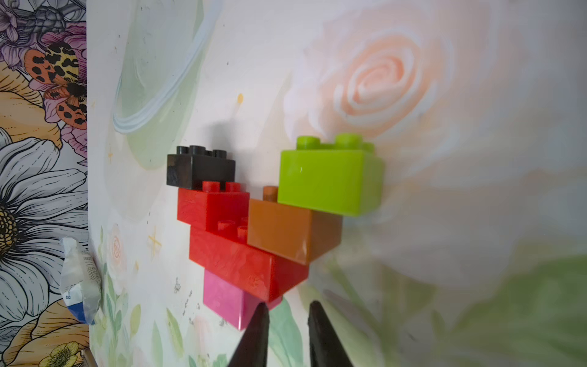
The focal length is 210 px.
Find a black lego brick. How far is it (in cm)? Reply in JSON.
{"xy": [196, 164], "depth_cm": 12.1}
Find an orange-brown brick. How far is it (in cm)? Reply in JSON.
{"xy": [298, 233], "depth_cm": 8.0}
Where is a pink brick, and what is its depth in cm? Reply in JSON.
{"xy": [235, 301], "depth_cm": 10.4}
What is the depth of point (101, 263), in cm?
36.9
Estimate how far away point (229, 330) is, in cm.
15.1
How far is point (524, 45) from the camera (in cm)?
6.3
